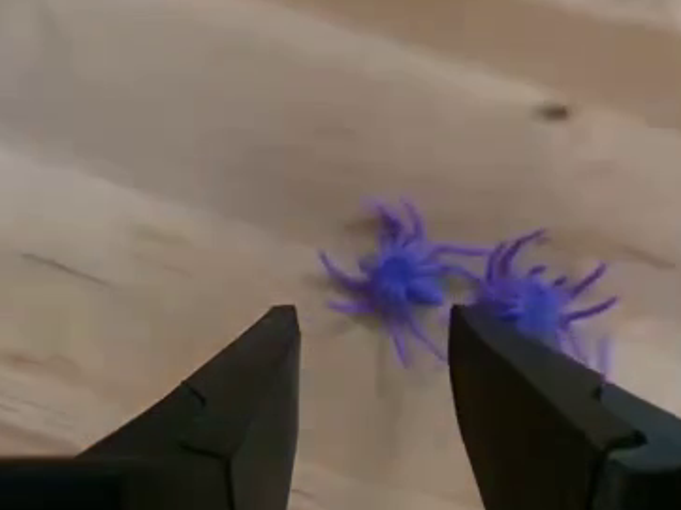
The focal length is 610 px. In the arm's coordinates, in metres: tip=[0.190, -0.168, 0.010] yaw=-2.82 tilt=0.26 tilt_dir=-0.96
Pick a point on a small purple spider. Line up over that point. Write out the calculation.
Small purple spider: pixel (403, 270)
Where the gripper would land: (382, 298)
Error right in the image ≈ 0.005 m
Error up in the image ≈ 0.007 m
Image right, in the arm's axes = (cos(yaw), sin(yaw)) = (cos(-2.82), sin(-2.82)) = (-0.949, -0.316)
Image up, in the arm's axes = (-sin(yaw), cos(yaw)) = (0.316, -0.949)
Move = error right * image right + error up * image up = 0.005 * (-0.949, -0.316) + 0.007 * (0.316, -0.949) = (-0.003, -0.008) m
Goal = tip + move = (0.190, -0.168) + (-0.003, -0.008) = (0.187, -0.176) m
Length of the move = sqrt((-0.003)^2 + (-0.008)^2) = 0.009 m
Lined up already (within 0.02 m)? 0.009 < 0.02, so yes
